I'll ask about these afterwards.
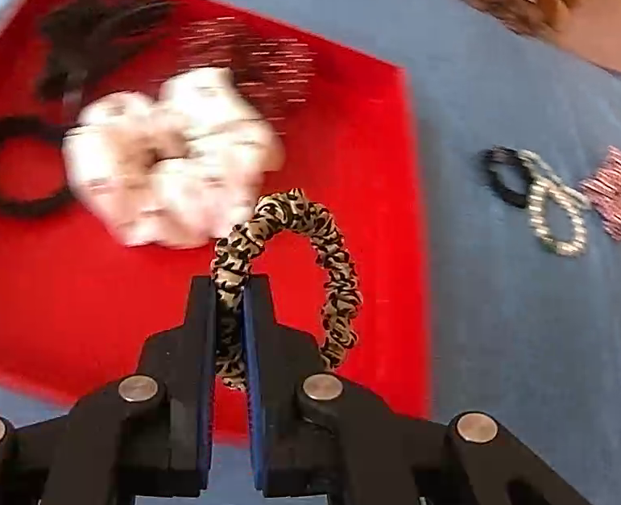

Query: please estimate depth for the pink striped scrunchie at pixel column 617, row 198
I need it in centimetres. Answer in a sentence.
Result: The distance from the camera to the pink striped scrunchie at pixel column 617, row 198 is 37.5 centimetres.
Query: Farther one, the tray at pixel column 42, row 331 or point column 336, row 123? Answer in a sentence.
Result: In terms of distance to the camera, between the tray at pixel column 42, row 331 and point column 336, row 123 the larger belongs to point column 336, row 123.
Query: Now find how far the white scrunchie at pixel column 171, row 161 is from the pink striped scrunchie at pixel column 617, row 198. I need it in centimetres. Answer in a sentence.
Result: In the real scene, the pink striped scrunchie at pixel column 617, row 198 and the white scrunchie at pixel column 171, row 161 are separated by 37.3 centimetres, point to point.
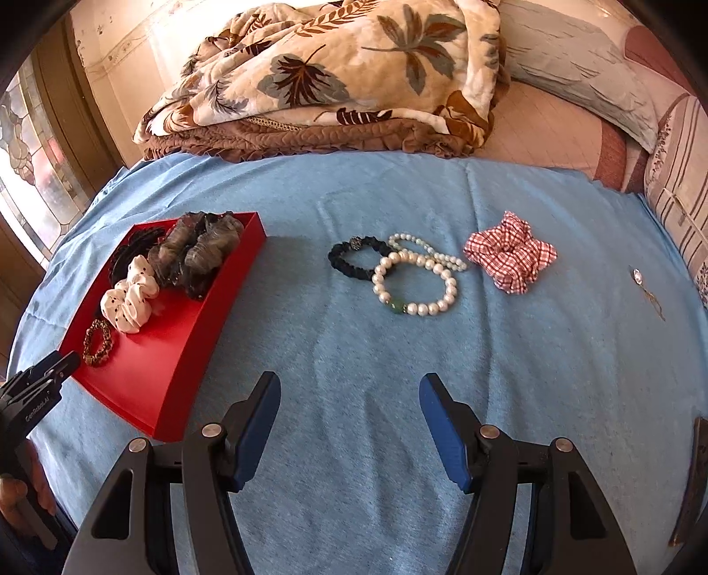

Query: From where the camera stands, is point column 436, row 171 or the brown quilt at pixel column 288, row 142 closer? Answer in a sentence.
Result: Of point column 436, row 171 and the brown quilt at pixel column 288, row 142, the one in front from the camera's view is point column 436, row 171.
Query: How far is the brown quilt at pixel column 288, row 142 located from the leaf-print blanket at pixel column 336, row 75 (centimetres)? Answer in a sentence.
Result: The leaf-print blanket at pixel column 336, row 75 lies at a distance from the brown quilt at pixel column 288, row 142 of about 14.8 centimetres.
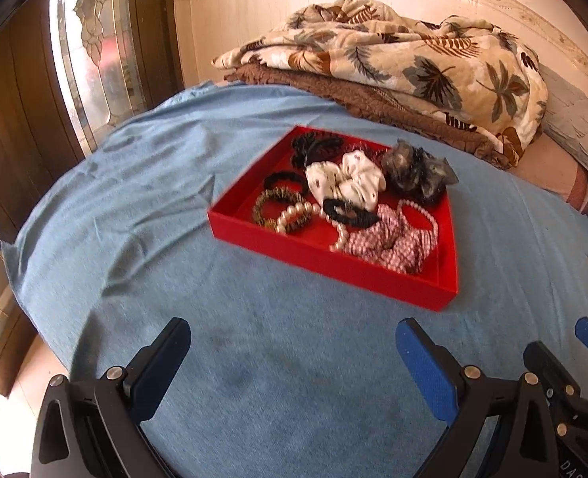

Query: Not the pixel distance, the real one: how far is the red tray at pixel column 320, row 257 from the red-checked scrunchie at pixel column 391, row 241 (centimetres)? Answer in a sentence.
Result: The red tray at pixel column 320, row 257 and the red-checked scrunchie at pixel column 391, row 241 sit about 7.0 centimetres from each other.
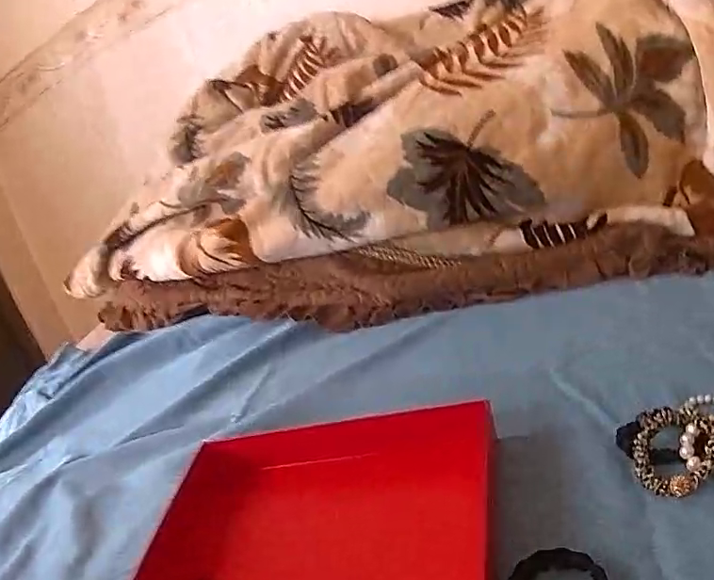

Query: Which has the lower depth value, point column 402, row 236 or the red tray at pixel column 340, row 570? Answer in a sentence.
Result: Weighing point column 402, row 236 against the red tray at pixel column 340, row 570 for camera distance, the nearer is the red tray at pixel column 340, row 570.
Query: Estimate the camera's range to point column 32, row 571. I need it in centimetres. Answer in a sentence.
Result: The z-distance from the camera to point column 32, row 571 is 42.0 centimetres.
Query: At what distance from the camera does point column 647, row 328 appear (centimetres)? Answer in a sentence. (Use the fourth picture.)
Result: Point column 647, row 328 lies at roughly 44.8 centimetres from the camera.
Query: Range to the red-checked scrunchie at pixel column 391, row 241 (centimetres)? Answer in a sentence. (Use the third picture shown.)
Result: Judging by eye, the red-checked scrunchie at pixel column 391, row 241 is 21.0 centimetres from the camera.
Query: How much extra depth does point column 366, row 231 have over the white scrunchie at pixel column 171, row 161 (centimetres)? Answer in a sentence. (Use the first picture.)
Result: The depth gap between the white scrunchie at pixel column 171, row 161 and the farther point column 366, row 231 is 6.3 centimetres.
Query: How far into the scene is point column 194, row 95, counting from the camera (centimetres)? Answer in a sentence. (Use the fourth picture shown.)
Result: From where the picture was taken, point column 194, row 95 is about 89.7 centimetres away.
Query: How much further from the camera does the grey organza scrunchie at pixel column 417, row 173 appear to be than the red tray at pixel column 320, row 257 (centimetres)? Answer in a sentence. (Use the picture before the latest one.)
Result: With the red tray at pixel column 320, row 257 set to zero depth, the grey organza scrunchie at pixel column 417, row 173 sits at 6.6 centimetres.
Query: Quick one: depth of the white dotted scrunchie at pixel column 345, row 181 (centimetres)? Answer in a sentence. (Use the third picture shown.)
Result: The photo places the white dotted scrunchie at pixel column 345, row 181 at a depth of 27.1 centimetres.
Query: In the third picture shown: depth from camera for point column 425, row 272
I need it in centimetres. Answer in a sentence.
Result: Looking through the camera, point column 425, row 272 is about 21.8 centimetres away.
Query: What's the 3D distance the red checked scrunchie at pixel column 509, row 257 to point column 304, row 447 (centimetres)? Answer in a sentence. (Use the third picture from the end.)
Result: The red checked scrunchie at pixel column 509, row 257 and point column 304, row 447 are 22.0 centimetres apart.
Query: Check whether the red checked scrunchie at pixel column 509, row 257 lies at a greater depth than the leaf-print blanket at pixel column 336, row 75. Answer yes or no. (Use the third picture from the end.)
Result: No
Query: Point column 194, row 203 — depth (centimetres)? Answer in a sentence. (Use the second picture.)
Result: Point column 194, row 203 sits 35.2 centimetres from the camera.
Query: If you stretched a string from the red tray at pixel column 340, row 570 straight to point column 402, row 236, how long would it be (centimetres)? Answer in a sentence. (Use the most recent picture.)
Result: The red tray at pixel column 340, row 570 and point column 402, row 236 sit about 34.5 centimetres from each other.
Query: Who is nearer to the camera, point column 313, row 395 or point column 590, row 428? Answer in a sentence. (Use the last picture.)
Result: In the depth comparison of point column 313, row 395 and point column 590, row 428, the closer one is point column 590, row 428.
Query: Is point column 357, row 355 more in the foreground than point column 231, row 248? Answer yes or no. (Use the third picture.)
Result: Yes
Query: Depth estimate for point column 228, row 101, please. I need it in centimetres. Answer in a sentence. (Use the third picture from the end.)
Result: From where the picture was taken, point column 228, row 101 is about 33.0 centimetres away.
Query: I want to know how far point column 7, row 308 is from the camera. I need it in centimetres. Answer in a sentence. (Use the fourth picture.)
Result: Point column 7, row 308 appears at a camera distance of 114.0 centimetres.
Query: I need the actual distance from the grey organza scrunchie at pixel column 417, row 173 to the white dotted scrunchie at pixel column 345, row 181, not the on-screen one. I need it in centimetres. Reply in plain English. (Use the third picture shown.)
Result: Straight-line distance, the grey organza scrunchie at pixel column 417, row 173 to the white dotted scrunchie at pixel column 345, row 181: 9.3 centimetres.
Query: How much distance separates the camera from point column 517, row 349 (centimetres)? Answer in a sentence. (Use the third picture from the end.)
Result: The distance between the lens and point column 517, row 349 is 18.5 centimetres.
